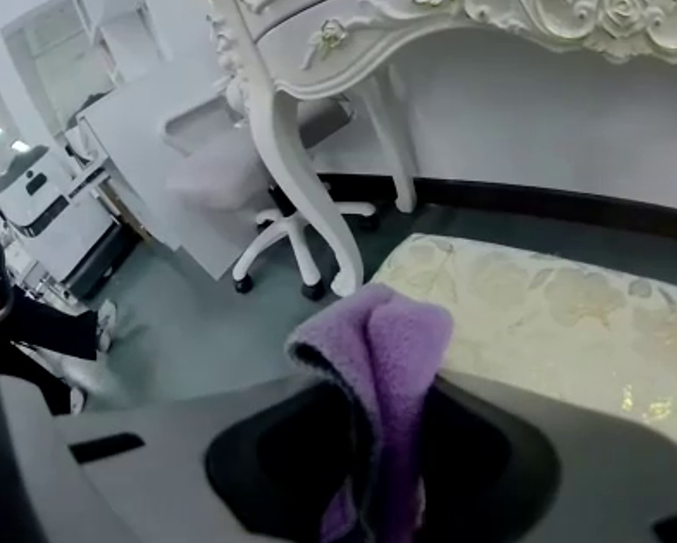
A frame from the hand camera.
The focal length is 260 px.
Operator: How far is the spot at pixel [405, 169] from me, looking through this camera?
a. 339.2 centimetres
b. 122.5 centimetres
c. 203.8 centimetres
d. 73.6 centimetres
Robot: d
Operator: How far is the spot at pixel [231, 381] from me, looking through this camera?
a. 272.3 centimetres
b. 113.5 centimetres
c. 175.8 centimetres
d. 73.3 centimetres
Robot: d
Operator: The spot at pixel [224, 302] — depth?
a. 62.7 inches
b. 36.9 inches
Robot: b
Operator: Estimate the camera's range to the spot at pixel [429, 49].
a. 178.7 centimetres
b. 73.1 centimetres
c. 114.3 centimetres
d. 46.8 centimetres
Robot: d
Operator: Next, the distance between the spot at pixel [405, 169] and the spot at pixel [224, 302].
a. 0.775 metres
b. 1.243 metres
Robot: a
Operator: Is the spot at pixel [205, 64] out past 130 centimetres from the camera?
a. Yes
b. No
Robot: b
